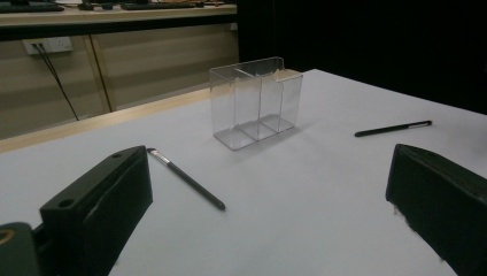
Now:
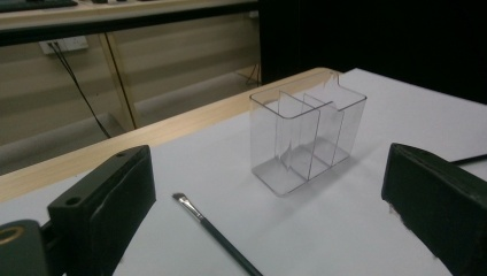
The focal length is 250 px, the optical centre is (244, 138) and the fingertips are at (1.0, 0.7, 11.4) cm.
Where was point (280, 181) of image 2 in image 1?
[234, 140]
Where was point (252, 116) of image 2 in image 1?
[211, 88]
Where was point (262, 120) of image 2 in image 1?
[219, 90]
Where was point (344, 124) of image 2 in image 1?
[284, 96]
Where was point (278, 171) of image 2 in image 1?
[234, 134]
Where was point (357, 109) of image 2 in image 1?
[295, 85]
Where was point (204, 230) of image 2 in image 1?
[169, 170]
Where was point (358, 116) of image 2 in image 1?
[298, 91]
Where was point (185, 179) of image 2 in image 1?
[157, 140]
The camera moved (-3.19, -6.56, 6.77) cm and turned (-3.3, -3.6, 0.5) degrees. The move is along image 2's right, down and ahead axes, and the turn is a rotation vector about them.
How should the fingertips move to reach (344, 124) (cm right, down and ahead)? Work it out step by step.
Match in image 1: (284, 96)
Lens distortion: small
Corrected for the turn = (284, 96) rotated by (3.3, 3.6, -0.5) degrees = (300, 80)
Shift in x = 300 - 344 = -44 px
Pixels from centre = 300 - 244 = 56 px
Depth = (focal length * move right - pixels from centre * move ahead) / shift = (250 * (-3.19) - 56 * 6.77) / (-44) = (-797.5 - 379.12) / (-44) = -1176.62 / (-44) = 26.7 cm
Right of the camera = (x - centre x) * depth / focal length = (344 - 244) * 26.7 / 250 = 10.7 cm
Down from the camera = (y - centre y) * depth / focal length = (124 - 138) * 26.7 / 250 = -1.5 cm
Offset = (right, down, depth) - fingertips = (10.7, -1.5, 26.7) - (1.0, 0.7, 11.4) = (9.7, -2.2, 15.3) cm
Between the fingers? no
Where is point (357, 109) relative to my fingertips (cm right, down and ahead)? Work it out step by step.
Match in image 1: (295, 85)
Lens distortion: small
Corrected for the turn = (295, 85) rotated by (3.3, 3.6, -0.5) degrees = (312, 68)
Shift in x = 312 - 357 = -45 px
Pixels from centre = 312 - 244 = 68 px
Depth = (focal length * move right - pixels from centre * move ahead) / shift = (250 * (-3.19) - 68 * 6.77) / (-45) = (-797.5 - 460.36) / (-45) = -1257.86 / (-45) = 28.0 cm
Right of the camera: about 12.8 cm
Down from the camera: about -3.2 cm
Offset = (right, down, depth) - fingertips = (12.8, -3.2, 28.0) - (1.0, 0.7, 11.4) = (11.8, -3.9, 16.6) cm
Between the fingers? no
